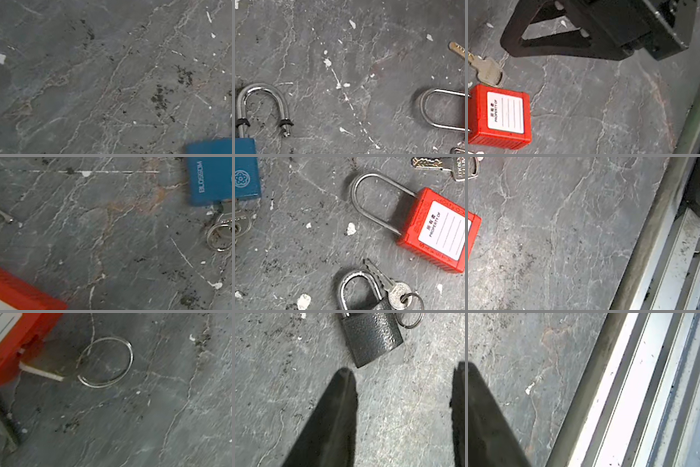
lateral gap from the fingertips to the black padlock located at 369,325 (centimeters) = left: 1.9
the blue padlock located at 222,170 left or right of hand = left
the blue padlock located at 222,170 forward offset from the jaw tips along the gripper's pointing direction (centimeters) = 13.8
